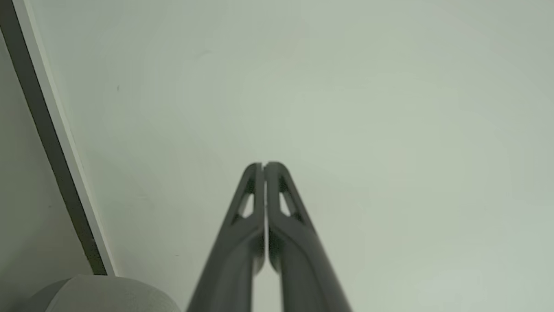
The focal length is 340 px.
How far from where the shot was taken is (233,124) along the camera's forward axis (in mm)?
695

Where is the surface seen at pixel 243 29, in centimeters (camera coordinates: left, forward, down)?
(6.0, 59.2, -22.7)

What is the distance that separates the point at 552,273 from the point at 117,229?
46.51 inches

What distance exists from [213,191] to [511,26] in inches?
26.48

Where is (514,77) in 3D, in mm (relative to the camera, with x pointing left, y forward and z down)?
(-448, 641, -149)

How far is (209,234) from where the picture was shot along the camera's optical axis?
34.02 inches

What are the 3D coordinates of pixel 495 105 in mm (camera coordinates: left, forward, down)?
(-433, 674, -100)

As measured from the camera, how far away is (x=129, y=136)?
707 millimetres

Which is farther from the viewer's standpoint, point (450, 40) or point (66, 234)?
point (66, 234)

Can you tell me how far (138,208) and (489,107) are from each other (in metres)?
0.81

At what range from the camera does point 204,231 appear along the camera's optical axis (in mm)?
858

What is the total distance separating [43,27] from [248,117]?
0.42m

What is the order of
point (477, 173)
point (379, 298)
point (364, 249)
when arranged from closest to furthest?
point (477, 173), point (364, 249), point (379, 298)

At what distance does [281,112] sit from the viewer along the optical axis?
2.235 feet

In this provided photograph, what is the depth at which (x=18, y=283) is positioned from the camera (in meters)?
0.65

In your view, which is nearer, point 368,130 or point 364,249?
point 368,130

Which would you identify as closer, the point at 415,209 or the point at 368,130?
the point at 368,130

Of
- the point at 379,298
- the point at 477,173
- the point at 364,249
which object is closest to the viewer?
the point at 477,173

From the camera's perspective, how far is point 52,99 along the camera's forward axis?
0.65 metres

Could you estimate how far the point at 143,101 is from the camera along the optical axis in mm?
663

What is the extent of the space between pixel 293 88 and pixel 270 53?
83 mm

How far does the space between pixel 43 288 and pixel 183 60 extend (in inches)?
21.73

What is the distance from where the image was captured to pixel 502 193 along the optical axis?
2.594 feet
